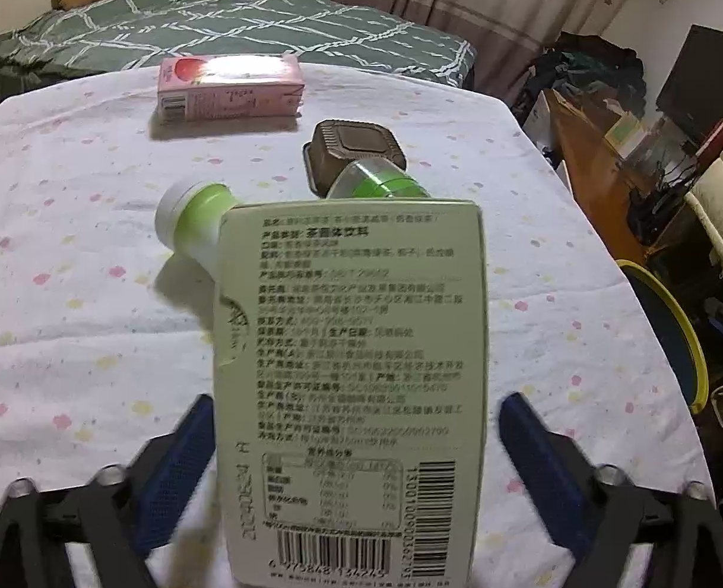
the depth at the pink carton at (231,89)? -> ~0.239 metres
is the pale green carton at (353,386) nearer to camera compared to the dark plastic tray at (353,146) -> yes
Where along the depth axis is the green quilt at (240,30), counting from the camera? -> ~0.994 metres
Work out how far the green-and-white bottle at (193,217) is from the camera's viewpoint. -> ~0.147 metres
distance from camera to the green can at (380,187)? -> ~0.169 metres
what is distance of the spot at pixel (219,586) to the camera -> ~0.092 metres
